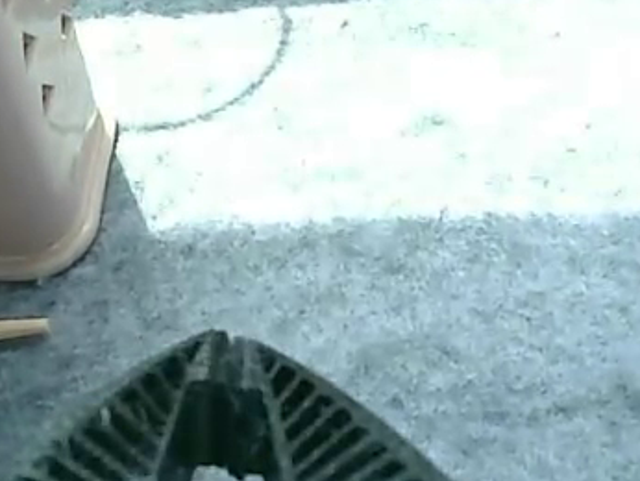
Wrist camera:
- Depth estimate for the spot at (69, 326), please. (Unit: cm) Roughly is fine.
- 22 cm
- I wonder if the spot at (639, 87) is further away from the camera than the spot at (13, 430).
- yes
- Depth estimate for the spot at (295, 383), please. (Unit: cm) Roughly is fine.
- 12 cm
- The spot at (8, 200) is it farther from camera than the spot at (511, 165)?
- no
- Along the viewing direction, how far away is the spot at (483, 256), in cm? Roughly is fine.
- 23 cm
